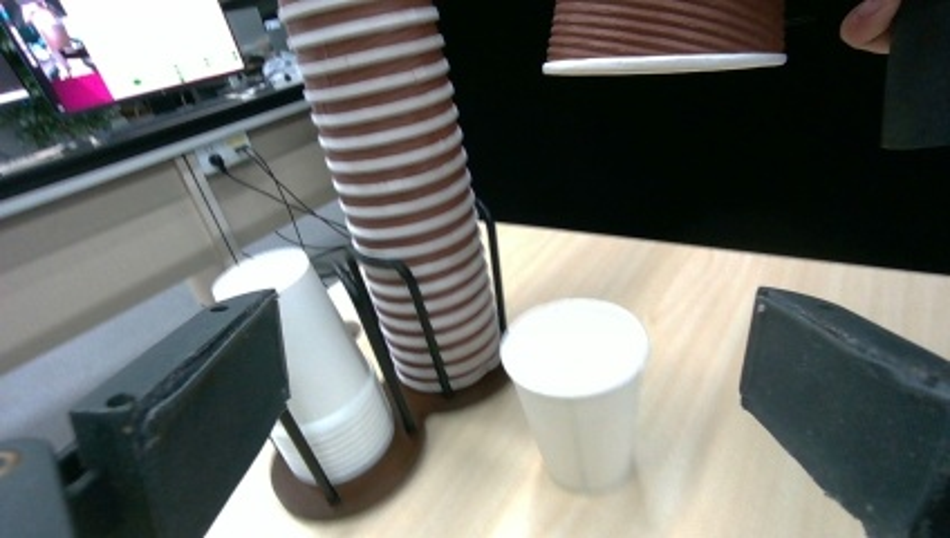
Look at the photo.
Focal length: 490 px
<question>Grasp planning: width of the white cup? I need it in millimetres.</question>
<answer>59mm</answer>
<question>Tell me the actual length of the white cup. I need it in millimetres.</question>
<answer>106mm</answer>
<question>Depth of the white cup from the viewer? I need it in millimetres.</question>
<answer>228mm</answer>
